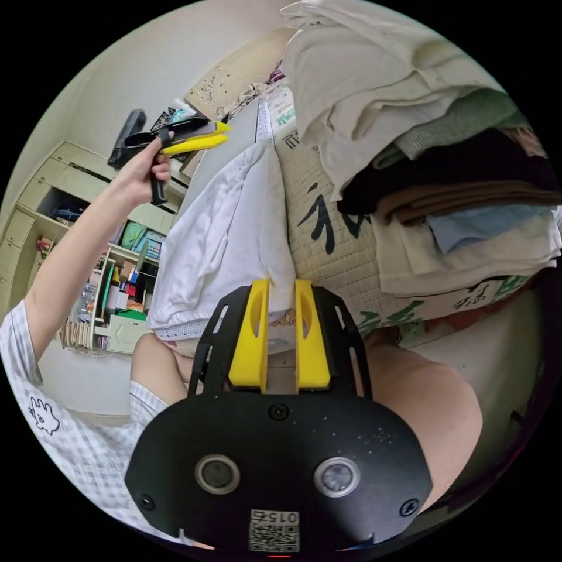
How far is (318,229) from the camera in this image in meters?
0.184

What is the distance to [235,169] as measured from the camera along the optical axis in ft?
0.989

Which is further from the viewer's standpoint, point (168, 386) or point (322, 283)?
point (168, 386)

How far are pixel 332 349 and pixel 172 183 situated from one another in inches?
102.65

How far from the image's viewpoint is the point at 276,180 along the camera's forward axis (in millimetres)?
250

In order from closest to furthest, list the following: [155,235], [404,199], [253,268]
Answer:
[404,199], [253,268], [155,235]

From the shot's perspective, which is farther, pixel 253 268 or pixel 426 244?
pixel 253 268

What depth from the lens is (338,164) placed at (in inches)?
4.77

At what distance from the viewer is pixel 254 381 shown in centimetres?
5.8

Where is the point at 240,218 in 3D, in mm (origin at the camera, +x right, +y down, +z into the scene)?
(-65, -107, 257)

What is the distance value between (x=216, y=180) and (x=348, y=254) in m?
0.374

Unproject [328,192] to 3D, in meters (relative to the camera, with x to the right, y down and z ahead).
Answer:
(0.062, -0.116, 0.187)

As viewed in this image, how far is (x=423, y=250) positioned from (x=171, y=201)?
3322 millimetres

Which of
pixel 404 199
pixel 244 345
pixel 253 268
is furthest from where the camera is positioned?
pixel 253 268

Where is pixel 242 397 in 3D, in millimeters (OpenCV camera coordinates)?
(-13, 39, 48)

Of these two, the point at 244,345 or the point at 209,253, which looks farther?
the point at 209,253

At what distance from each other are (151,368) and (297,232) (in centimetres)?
58.9

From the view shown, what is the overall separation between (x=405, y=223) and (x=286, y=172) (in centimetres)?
23.2

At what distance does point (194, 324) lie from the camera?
0.304m

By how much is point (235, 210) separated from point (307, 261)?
173 mm

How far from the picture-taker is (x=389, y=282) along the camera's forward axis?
147 mm

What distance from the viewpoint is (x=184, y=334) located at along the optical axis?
341mm

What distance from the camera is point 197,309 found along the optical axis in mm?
279
